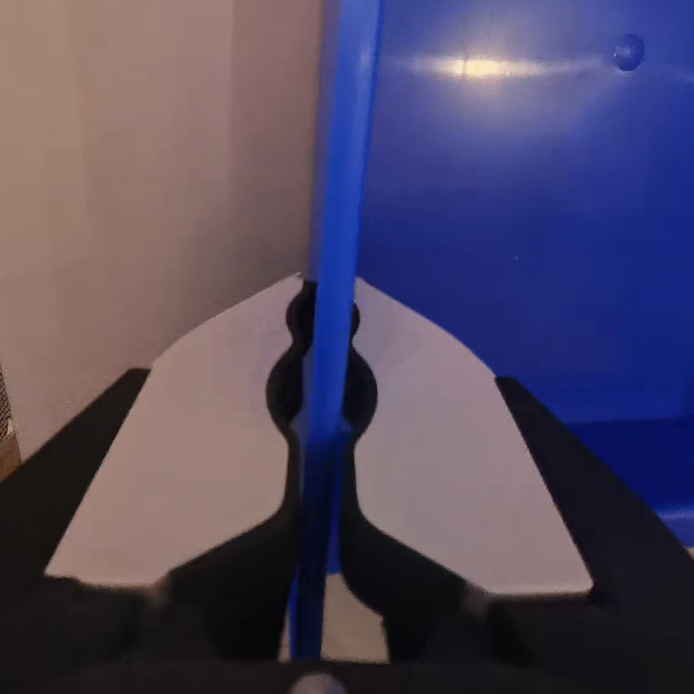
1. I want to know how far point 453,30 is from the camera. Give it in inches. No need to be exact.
6 inches or so.
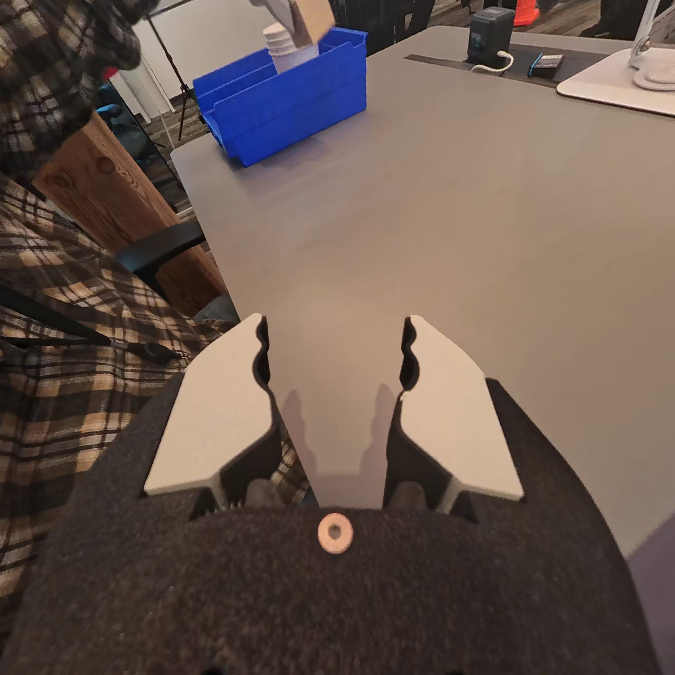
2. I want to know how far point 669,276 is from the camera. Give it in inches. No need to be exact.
9 inches or so.
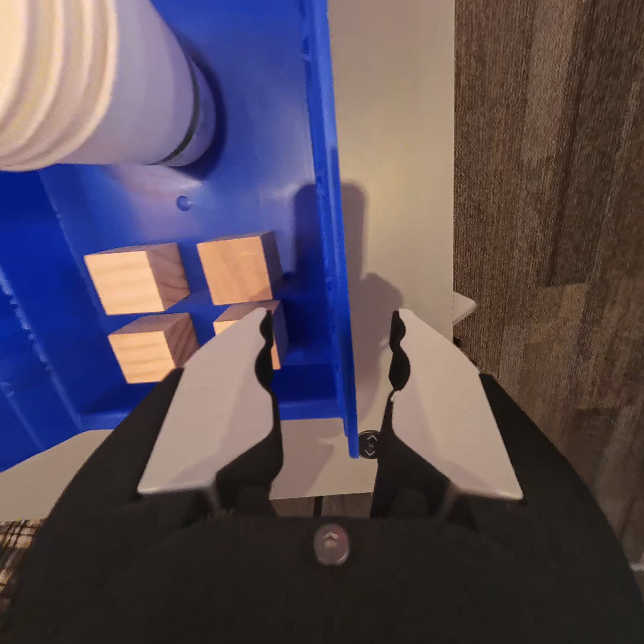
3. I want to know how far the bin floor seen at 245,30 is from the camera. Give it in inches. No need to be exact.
7 inches or so.
